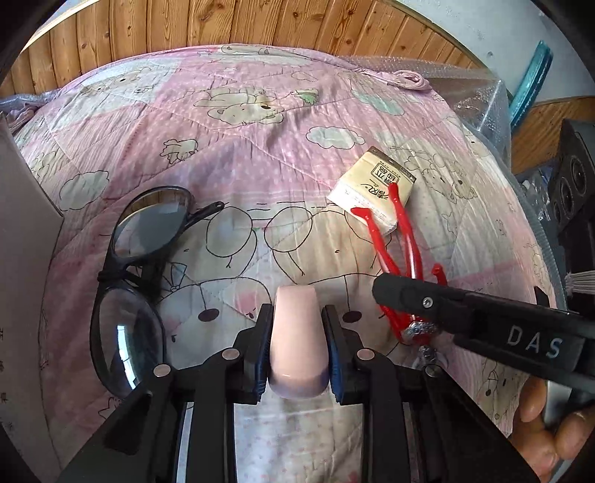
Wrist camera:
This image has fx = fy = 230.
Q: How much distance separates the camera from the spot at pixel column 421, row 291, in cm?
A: 9.8 cm
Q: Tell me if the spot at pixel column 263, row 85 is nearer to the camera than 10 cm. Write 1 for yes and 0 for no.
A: 0
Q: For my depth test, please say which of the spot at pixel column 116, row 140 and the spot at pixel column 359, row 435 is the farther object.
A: The spot at pixel column 116, row 140
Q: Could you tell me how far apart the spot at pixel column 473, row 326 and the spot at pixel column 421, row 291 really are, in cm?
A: 3.9 cm
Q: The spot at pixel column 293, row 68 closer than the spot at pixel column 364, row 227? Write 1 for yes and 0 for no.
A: 0
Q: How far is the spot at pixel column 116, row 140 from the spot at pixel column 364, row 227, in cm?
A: 26.3 cm
